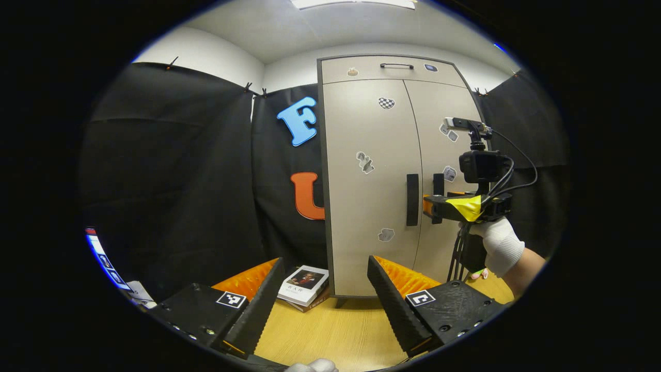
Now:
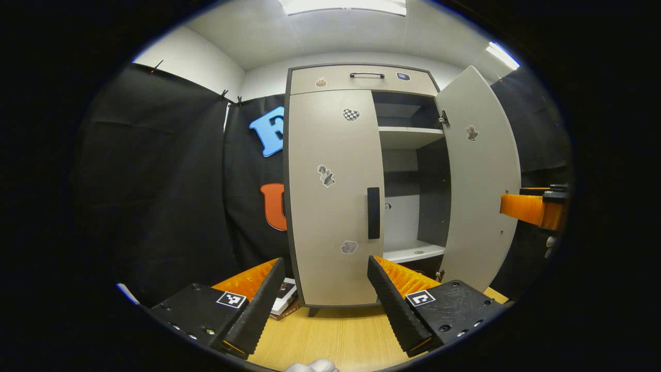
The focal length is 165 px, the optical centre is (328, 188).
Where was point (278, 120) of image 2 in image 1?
[305, 110]
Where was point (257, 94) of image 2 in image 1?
[282, 85]
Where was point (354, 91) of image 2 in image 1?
[387, 80]
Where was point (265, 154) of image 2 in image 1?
[295, 143]
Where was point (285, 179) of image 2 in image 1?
[323, 166]
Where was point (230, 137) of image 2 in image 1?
[258, 127]
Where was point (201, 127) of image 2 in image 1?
[227, 119]
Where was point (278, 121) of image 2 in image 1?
[306, 111]
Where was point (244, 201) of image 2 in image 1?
[274, 191]
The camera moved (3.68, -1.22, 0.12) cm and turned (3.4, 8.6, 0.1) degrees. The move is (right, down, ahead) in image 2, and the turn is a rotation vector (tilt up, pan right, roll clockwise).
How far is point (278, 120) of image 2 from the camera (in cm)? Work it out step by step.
In image 1: (305, 110)
Lens distortion: too large to triangulate
Estimated depth ≈ 91.9 cm
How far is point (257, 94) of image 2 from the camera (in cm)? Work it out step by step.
In image 1: (282, 85)
Lens distortion: too large to triangulate
Estimated depth ≈ 102.2 cm
